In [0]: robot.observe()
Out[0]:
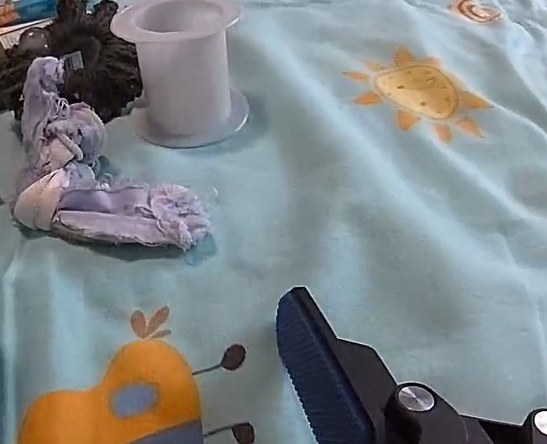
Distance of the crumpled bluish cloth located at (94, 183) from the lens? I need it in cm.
15.8 cm

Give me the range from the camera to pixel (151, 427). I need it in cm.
11.1 cm

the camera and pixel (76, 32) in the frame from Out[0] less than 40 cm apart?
yes

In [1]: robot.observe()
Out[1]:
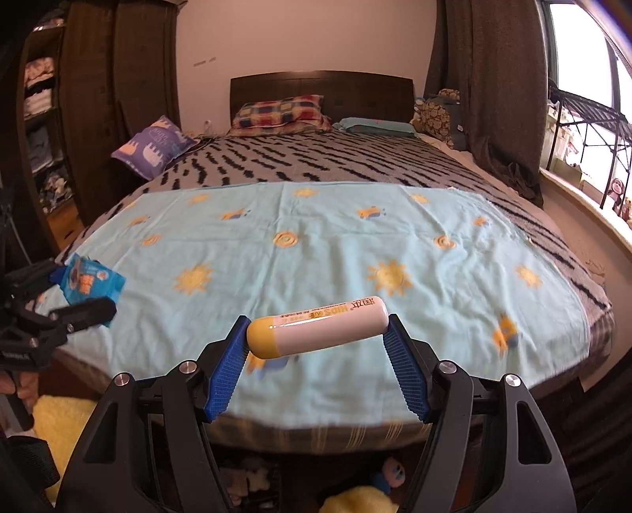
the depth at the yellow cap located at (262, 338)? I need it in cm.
10.1 cm

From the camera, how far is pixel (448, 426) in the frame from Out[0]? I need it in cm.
7.5 cm

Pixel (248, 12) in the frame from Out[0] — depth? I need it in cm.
27.3 cm

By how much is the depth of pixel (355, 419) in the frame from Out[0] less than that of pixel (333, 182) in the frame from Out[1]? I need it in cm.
54.8 cm

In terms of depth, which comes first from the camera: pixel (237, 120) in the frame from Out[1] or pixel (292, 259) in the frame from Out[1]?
pixel (292, 259) in the frame from Out[1]

